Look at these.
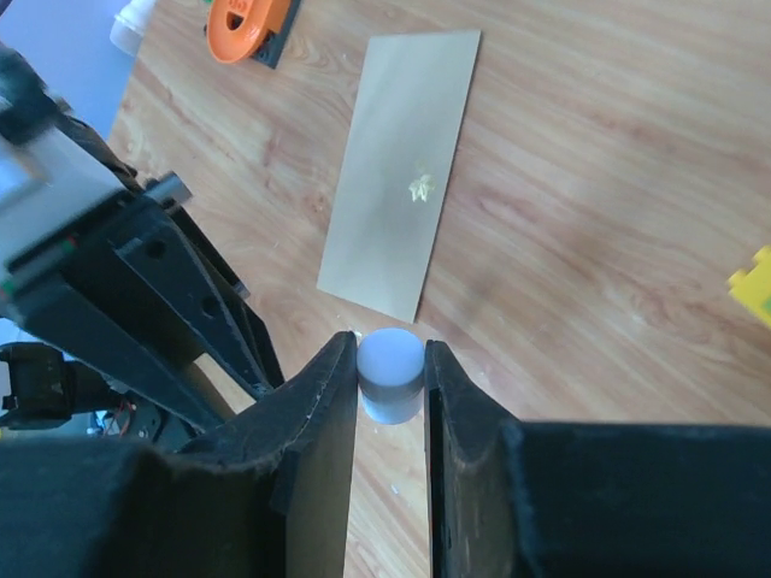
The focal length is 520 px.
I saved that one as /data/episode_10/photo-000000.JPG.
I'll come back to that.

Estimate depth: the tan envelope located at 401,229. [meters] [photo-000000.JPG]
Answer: 0.406
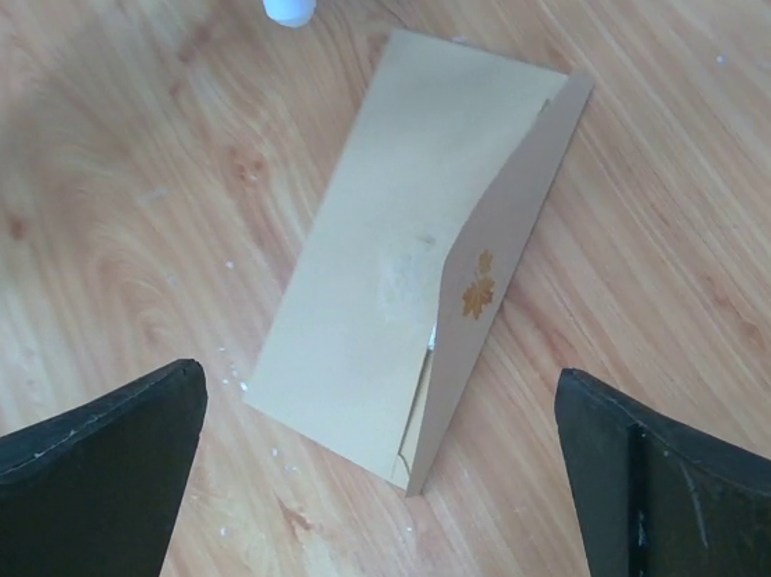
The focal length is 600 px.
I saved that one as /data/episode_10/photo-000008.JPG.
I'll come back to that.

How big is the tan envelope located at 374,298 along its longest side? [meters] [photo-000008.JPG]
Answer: 0.222
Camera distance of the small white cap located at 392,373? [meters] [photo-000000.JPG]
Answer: 0.140
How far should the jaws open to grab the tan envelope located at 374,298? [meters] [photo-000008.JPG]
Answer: 0.111
